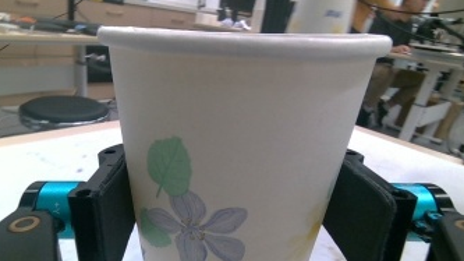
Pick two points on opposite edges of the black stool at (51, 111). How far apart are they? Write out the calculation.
Real span ≈ 29.9 cm
Endpoints: (20, 115), (106, 106)
Span in pixels = √((106 − 20)² + (115 − 106)²) = 86 px
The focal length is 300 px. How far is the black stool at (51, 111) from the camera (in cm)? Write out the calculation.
Depth = focal length × real span / span in pixels = 300 × 29.9 / 86 = 104.3 cm
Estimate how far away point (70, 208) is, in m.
0.07
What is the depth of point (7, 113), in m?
2.10
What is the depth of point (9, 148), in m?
0.34
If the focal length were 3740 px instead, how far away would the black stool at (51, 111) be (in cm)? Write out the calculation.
Depth = focal length × real span / span in pixels = 3740 × 29.9 / 86 = 1300.3 cm
